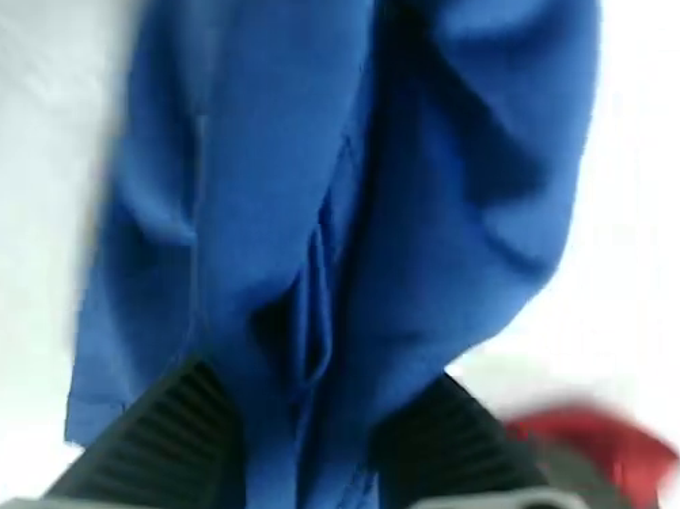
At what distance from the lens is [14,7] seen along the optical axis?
18.5 centimetres

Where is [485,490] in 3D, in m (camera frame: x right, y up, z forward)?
(0.020, -0.032, 0.086)

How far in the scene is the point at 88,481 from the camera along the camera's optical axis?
0.275 feet

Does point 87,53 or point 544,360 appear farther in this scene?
point 544,360

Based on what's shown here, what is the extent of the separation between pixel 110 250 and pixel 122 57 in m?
0.062

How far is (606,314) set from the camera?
10.27 inches

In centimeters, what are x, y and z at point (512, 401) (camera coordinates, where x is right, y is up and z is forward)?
(7.4, -6.3, 26.8)

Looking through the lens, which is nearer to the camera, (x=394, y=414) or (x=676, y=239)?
(x=394, y=414)

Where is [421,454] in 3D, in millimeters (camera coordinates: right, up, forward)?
(12, -30, 95)

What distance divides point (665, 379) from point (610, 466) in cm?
4.6

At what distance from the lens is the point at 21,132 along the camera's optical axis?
19.7 centimetres

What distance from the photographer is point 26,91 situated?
19.4cm

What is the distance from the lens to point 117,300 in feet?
0.652

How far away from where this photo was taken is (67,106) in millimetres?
197

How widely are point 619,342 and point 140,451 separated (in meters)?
0.230

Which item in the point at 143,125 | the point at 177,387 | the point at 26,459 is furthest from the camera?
the point at 26,459

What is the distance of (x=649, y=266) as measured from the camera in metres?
0.256

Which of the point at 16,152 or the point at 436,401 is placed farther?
the point at 16,152

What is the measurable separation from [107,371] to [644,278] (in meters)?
0.213

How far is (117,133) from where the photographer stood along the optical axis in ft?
0.660

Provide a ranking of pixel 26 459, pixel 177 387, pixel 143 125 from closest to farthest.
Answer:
1. pixel 177 387
2. pixel 143 125
3. pixel 26 459

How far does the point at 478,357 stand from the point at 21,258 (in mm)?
178

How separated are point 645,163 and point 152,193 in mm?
183
